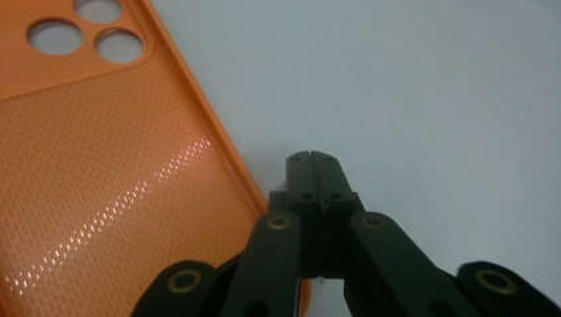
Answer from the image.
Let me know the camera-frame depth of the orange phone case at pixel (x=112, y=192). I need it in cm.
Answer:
8.4 cm.
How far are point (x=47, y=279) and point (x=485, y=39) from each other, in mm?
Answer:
267 mm.
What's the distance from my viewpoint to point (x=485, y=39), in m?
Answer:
0.201 m.
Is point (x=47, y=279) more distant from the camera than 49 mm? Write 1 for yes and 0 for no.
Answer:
1
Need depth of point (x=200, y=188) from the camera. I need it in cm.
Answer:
9.1 cm.
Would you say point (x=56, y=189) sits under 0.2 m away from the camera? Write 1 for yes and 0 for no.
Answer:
1
